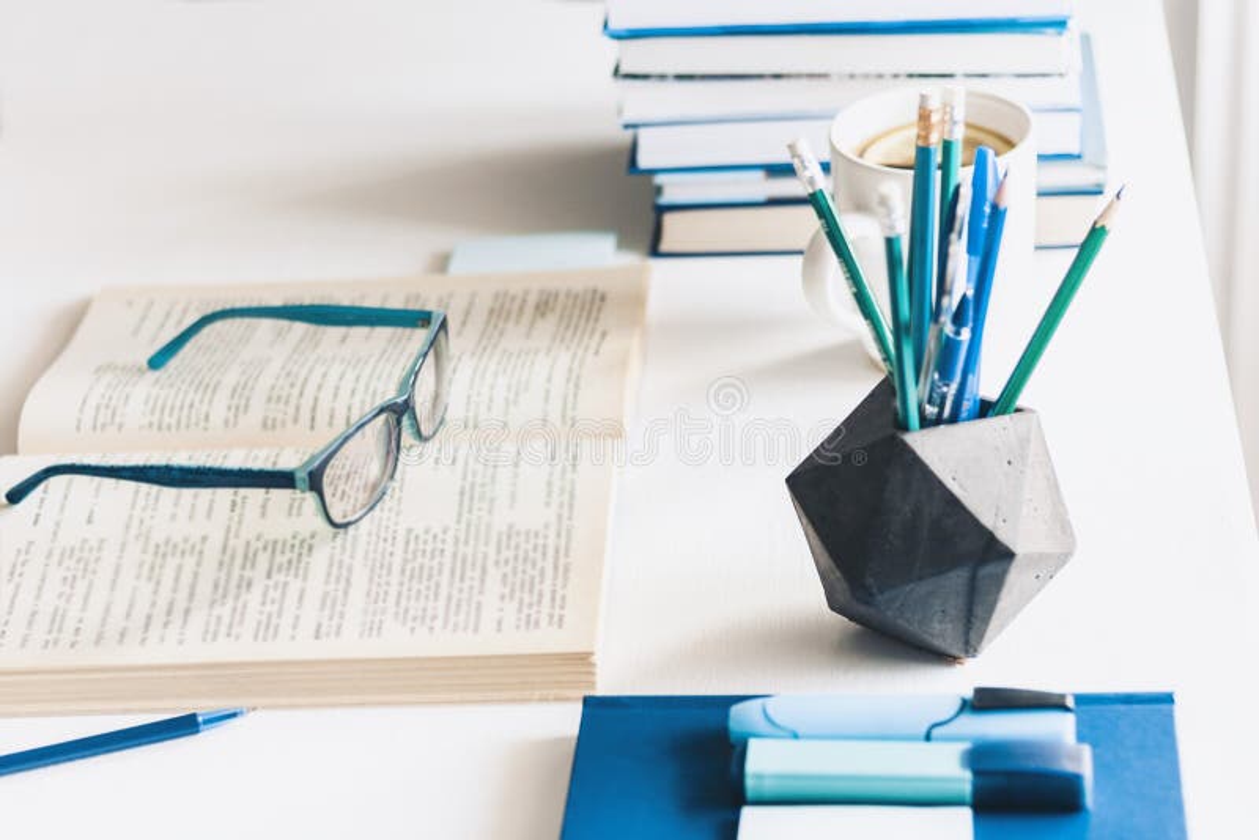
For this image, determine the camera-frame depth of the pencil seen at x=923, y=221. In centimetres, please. 74 centimeters.
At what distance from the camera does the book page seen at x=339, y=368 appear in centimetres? It's 94 centimeters away.
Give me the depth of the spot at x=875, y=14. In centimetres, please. Roughly 96 centimeters from the viewpoint.
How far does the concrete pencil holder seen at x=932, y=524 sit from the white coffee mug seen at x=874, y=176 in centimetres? 17 centimeters
